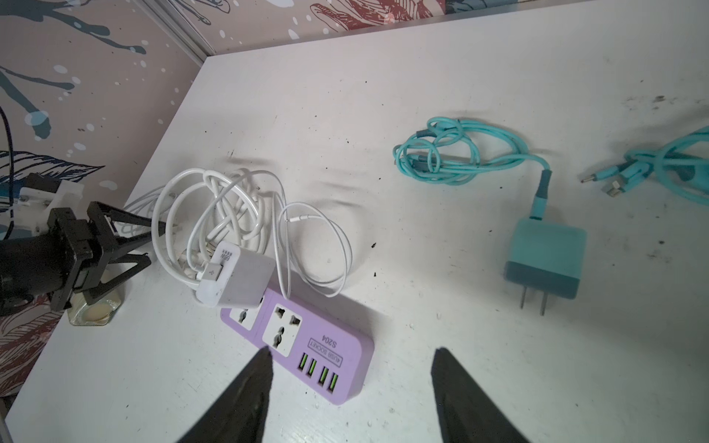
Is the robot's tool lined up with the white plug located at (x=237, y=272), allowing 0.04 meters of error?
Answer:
No
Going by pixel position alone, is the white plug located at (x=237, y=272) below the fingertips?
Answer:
No
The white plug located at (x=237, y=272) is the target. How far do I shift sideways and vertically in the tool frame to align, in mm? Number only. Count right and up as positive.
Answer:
-99, -45
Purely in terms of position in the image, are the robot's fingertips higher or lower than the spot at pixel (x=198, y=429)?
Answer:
Higher
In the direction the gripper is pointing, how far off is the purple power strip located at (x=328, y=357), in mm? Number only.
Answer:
72
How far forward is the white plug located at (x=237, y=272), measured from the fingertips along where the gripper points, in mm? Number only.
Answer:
107
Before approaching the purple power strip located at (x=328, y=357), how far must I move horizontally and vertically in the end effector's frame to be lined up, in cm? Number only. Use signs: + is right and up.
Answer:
-2.0, -9.8
